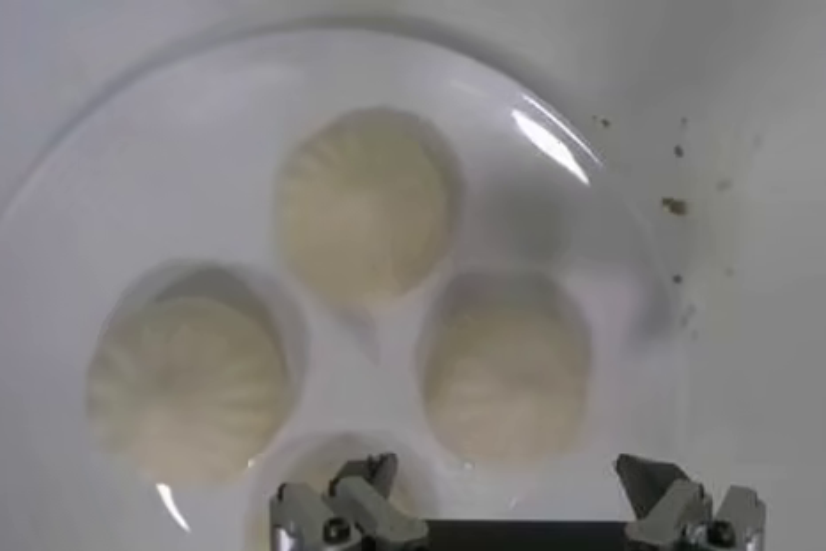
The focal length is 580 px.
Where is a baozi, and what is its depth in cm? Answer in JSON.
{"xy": [366, 204], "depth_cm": 27.6}
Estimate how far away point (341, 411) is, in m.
0.279
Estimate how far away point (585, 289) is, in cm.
29.6
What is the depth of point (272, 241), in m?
0.270
